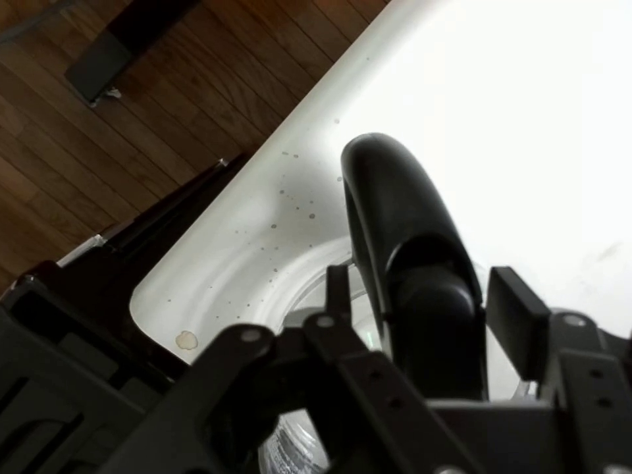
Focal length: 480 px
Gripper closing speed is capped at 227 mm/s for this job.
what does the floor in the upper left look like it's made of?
Brown wood planks

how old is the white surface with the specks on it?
I can't tell its age from the photo.

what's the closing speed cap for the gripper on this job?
The gripper closing speed is capped at 227 mm/s.

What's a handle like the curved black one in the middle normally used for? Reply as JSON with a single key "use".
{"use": "gripping and lifting or carrying the thing it's attached to"}

Say the depth of the spot at column 243, row 108. I need it in millimeters.
I'd estimate 1166 millimeters.

